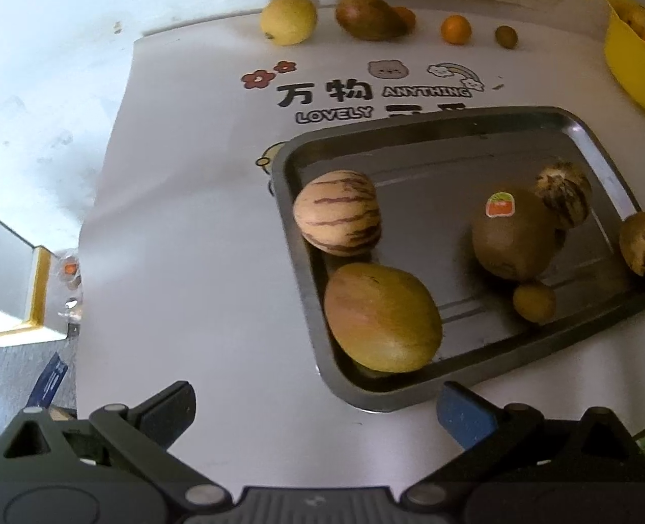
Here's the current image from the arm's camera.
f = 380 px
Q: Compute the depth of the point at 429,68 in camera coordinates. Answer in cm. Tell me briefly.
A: Around 33.2 cm.
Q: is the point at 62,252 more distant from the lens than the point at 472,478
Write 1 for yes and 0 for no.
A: 1
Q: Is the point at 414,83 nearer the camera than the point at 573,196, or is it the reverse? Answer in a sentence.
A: The point at 573,196 is closer to the camera.
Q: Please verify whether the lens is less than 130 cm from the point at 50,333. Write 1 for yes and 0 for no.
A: 1
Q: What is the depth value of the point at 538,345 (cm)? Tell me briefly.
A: Estimated at 20.1 cm.
